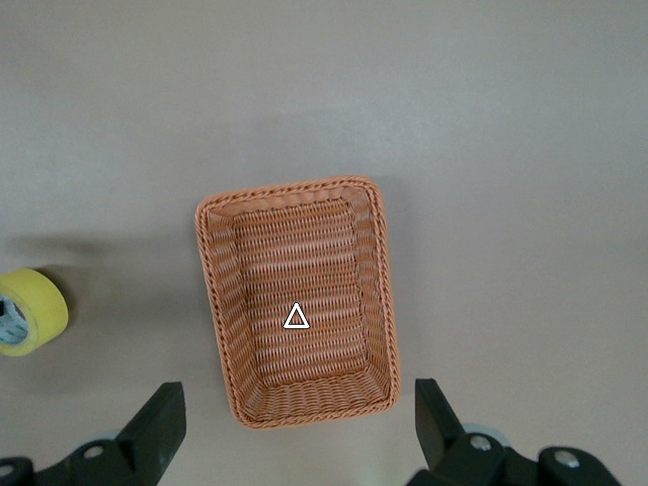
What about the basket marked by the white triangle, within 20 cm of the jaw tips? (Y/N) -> N
